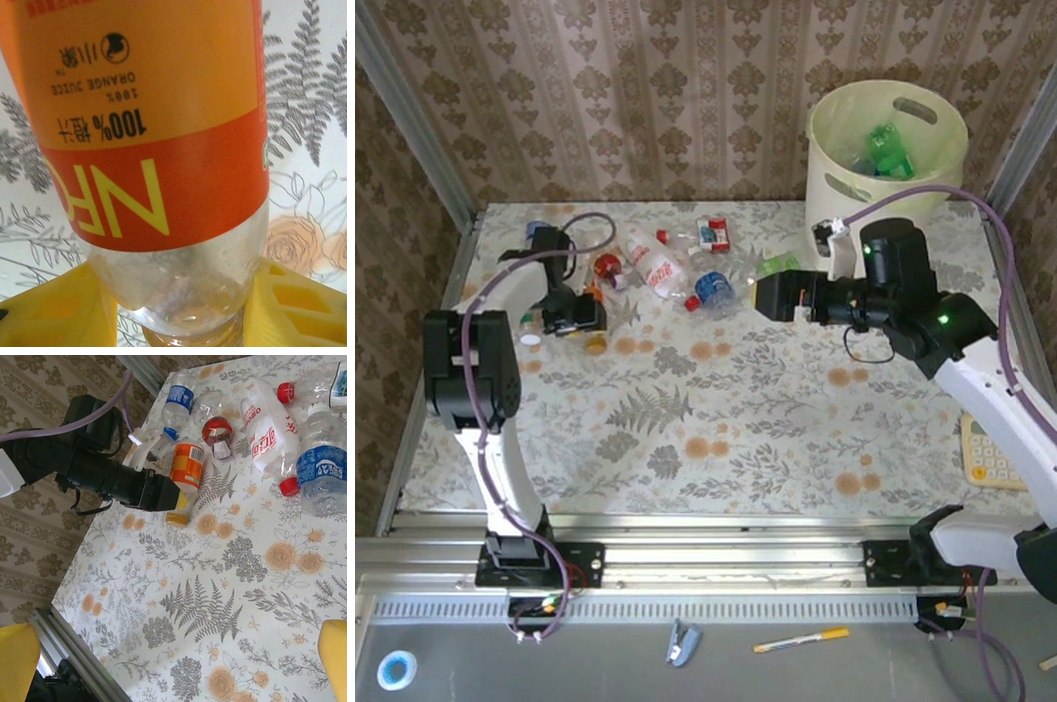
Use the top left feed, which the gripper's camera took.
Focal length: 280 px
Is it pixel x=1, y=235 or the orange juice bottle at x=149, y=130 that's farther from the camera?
Pixel x=1, y=235.
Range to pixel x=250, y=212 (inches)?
3 inches.
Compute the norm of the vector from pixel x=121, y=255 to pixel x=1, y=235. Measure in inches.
3 inches.
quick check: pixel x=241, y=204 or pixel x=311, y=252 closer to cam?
Pixel x=241, y=204.
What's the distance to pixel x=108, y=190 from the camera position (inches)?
2 inches.
